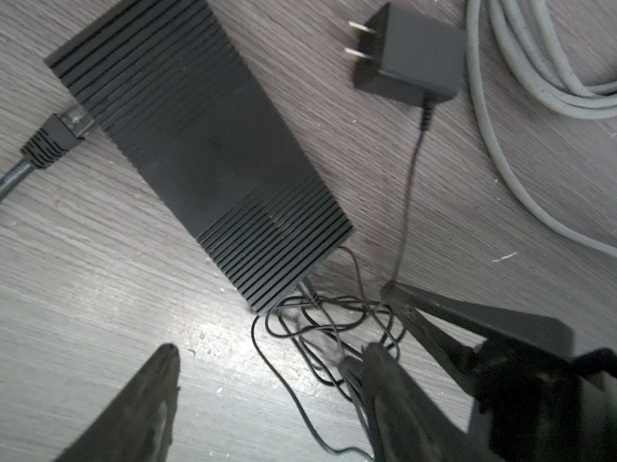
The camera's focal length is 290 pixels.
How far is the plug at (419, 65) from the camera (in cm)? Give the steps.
Real size ≈ 5.8 cm
Endpoints: (358, 41), (461, 81)
Size in pixels = √((461 - 358)² + (81 - 41)²) = 110 px
Depth = focal length · real size / size in pixels = 290 · 5.8 / 110 = 15.3 cm
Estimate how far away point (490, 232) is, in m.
0.210
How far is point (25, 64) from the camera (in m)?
0.132
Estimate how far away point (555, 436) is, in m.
0.112
